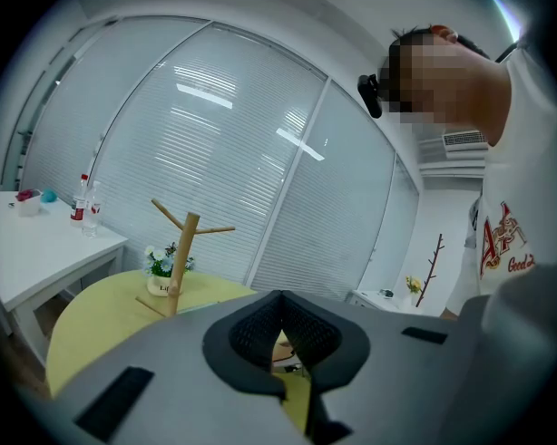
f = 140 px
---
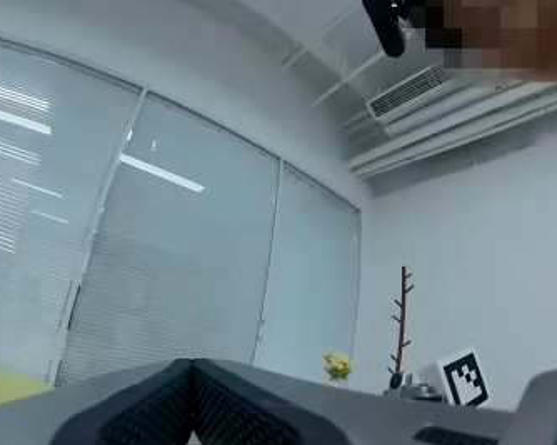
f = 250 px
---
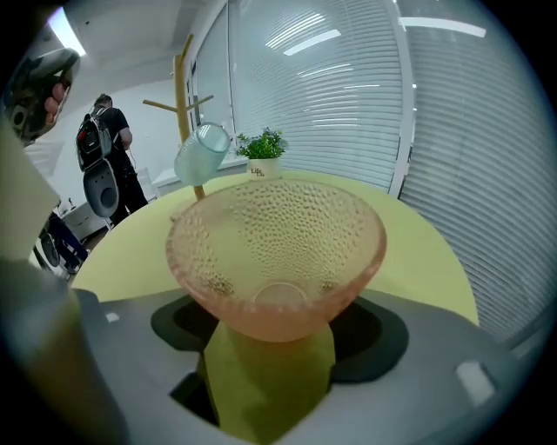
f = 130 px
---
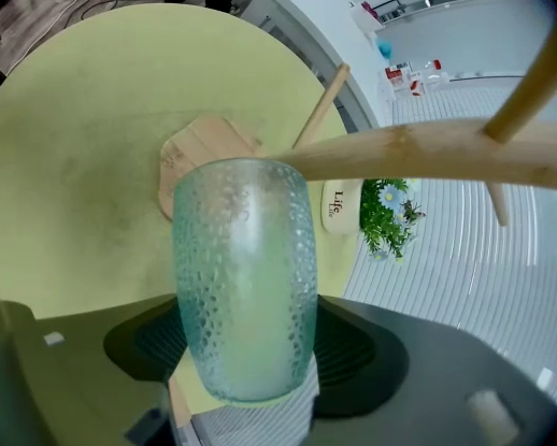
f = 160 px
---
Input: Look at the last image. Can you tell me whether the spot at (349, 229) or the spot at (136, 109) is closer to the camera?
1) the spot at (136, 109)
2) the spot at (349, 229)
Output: 1) the spot at (136, 109)
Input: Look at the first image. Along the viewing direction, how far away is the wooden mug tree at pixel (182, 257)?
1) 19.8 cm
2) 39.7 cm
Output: 1) 19.8 cm
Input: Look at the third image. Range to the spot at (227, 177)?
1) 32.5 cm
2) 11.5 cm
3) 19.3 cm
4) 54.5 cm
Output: 4) 54.5 cm
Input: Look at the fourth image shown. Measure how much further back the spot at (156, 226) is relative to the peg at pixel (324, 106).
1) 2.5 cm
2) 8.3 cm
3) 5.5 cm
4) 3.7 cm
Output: 3) 5.5 cm
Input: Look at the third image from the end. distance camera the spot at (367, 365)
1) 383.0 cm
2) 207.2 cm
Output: 2) 207.2 cm
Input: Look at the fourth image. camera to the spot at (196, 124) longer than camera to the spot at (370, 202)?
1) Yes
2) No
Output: 2) No
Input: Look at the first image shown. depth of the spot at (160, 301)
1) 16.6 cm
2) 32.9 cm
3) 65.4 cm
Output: 2) 32.9 cm
